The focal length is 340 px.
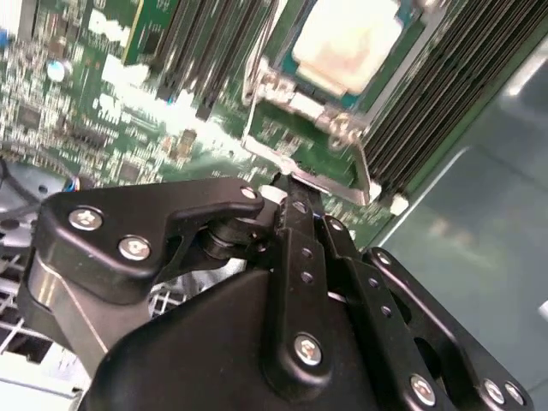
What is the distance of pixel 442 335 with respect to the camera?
95 millimetres

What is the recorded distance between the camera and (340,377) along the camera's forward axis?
0.07 m

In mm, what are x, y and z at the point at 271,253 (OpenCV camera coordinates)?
(0, 14, 98)

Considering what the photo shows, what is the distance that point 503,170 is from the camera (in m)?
0.17

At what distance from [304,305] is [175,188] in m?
0.05

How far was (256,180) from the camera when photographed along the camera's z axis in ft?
0.69

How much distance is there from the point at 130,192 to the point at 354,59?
0.430ft

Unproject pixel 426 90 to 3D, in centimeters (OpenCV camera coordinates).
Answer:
(8.3, -6.1, 18.2)

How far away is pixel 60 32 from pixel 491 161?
0.739 feet

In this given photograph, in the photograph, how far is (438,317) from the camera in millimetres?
99

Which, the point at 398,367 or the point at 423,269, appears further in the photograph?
the point at 423,269

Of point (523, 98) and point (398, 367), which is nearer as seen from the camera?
point (398, 367)

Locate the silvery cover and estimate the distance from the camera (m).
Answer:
(339, 190), 0.152 m

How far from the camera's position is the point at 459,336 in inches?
3.68

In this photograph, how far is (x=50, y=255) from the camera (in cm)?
6.6

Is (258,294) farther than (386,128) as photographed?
No

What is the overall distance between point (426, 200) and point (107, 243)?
18.9 centimetres

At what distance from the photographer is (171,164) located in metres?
0.20
